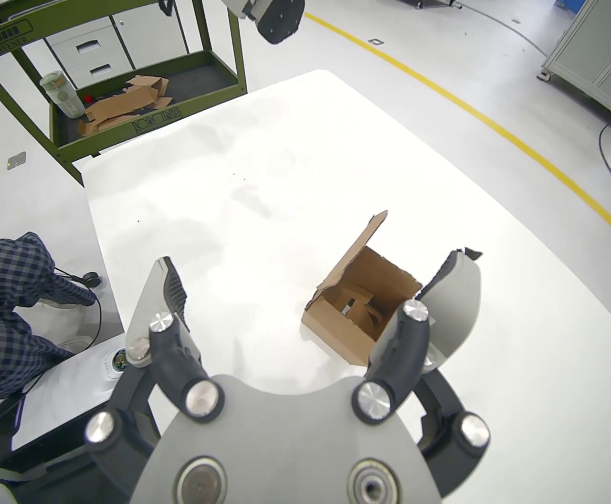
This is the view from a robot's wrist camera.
camera-to-green cart at (210,62) distance - 909 millimeters
direct distance the green cart at (210,62)–point (277,68) - 895 millimeters
camera proximity point (277,68) vs point (129,57) - point (129,57)
point (151,32) depth - 1194 millimeters
measured distance point (129,57) to point (151,32) - 189 millimeters
